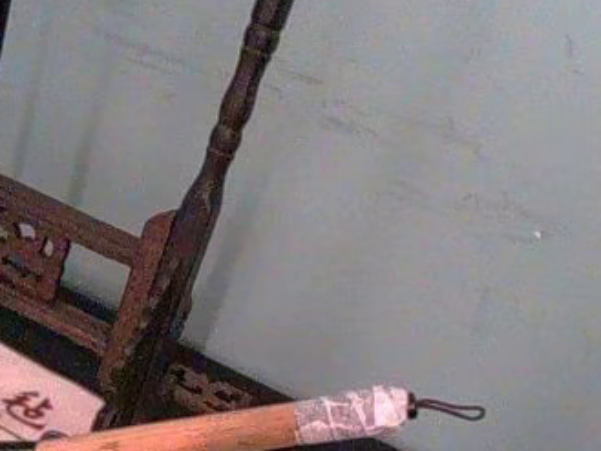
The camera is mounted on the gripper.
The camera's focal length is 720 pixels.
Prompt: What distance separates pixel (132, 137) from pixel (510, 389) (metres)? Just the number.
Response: 0.267

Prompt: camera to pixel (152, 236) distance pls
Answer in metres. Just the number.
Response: 0.300

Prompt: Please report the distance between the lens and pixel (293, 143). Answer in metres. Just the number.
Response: 0.409

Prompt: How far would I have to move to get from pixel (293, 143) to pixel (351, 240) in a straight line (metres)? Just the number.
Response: 0.064

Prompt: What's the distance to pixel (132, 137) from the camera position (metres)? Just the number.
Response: 0.435

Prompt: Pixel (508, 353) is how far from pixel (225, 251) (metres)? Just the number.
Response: 0.176

